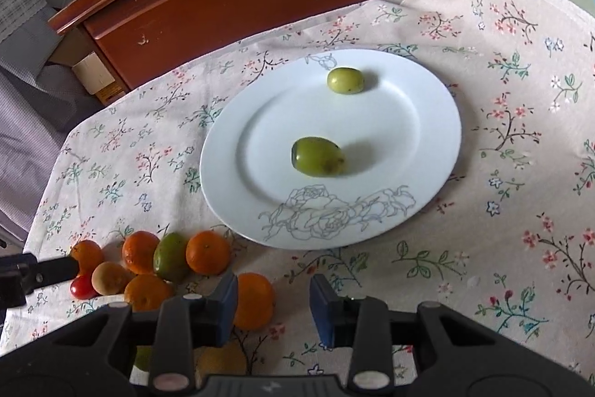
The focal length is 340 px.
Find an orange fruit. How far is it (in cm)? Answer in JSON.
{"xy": [255, 300], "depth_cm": 17.6}
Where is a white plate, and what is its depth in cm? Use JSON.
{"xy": [412, 169], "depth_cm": 20.5}
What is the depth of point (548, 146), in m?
0.180
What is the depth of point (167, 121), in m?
0.358
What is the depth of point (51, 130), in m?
0.516
